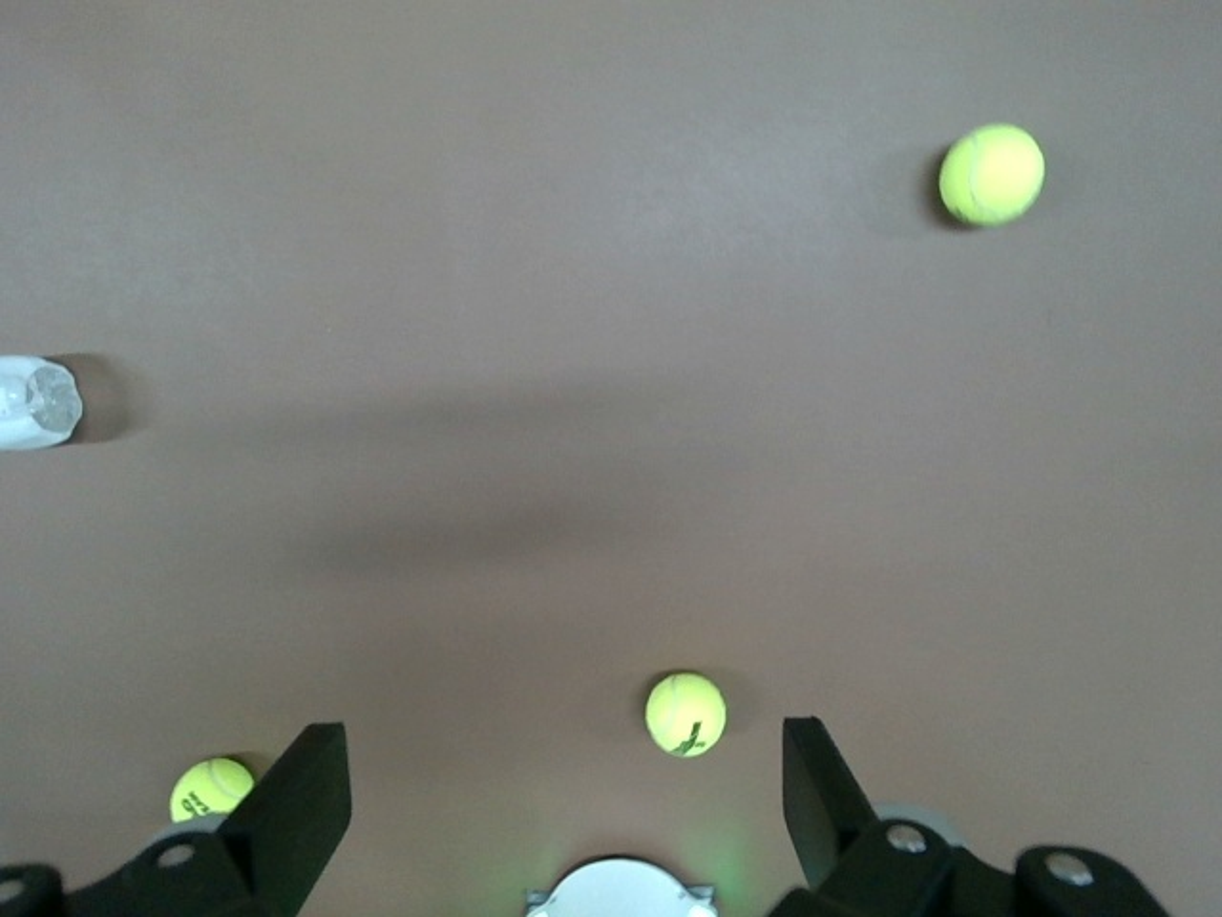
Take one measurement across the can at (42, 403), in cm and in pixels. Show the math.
Real span ≈ 7.2 cm
Opposite edges: (42, 358), (42, 447)
Apparent span = 447 − 358 = 89 px
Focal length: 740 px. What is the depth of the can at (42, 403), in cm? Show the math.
Distance from the camera = focal length × real span / apparent span = 740 × 7.2 / 89 = 59.9 cm
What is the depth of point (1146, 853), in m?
0.702
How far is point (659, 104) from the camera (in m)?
0.552
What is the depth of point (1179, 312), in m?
0.576
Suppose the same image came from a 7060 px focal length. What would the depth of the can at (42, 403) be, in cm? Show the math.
Distance from the camera = focal length × real span / apparent span = 7060 × 7.2 / 89 = 571.1 cm
